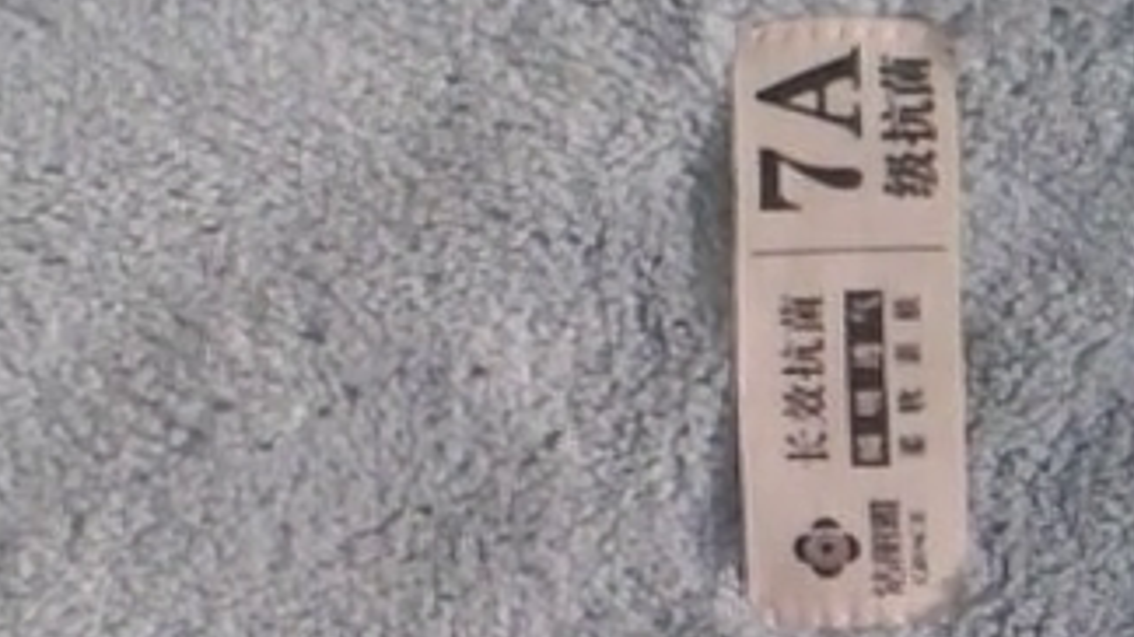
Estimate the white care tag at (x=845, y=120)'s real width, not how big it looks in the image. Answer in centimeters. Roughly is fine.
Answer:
2 centimeters wide.
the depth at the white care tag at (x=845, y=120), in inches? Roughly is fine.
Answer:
The camera is 7 inches from the white care tag at (x=845, y=120).
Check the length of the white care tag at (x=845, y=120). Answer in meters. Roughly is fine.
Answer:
Roughly 0.06 meters at its longest.
